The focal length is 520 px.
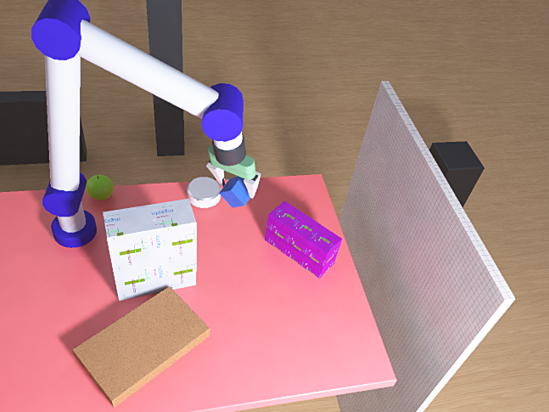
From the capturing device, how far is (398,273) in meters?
1.25

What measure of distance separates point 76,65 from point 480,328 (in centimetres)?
84.5

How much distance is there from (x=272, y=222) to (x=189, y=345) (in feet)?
1.11

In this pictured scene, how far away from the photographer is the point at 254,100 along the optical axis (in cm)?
292.0

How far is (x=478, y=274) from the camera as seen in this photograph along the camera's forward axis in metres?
0.93

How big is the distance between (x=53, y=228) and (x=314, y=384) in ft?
2.20

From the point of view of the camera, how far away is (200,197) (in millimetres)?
1297

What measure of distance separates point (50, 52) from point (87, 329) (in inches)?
21.38

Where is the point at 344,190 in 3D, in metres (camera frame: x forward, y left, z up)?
(2.505, -0.337, 0.074)

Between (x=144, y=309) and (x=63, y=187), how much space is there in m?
0.30

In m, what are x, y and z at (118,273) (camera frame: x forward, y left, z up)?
(1.042, 0.312, -0.134)

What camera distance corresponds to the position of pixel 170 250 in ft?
3.42

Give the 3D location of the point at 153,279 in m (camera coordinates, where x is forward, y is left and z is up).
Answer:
(1.094, 0.255, -0.153)

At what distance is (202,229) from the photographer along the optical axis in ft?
4.17

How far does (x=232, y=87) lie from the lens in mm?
950

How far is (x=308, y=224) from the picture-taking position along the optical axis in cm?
119.3

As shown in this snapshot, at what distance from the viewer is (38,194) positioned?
129.1cm

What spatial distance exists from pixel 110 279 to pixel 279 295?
37.4cm
